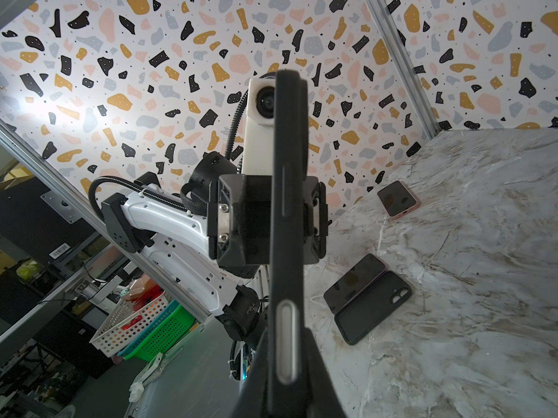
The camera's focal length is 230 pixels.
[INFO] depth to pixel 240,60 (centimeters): 70.4
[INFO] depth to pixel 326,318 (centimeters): 50.1
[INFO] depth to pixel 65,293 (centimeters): 74.0
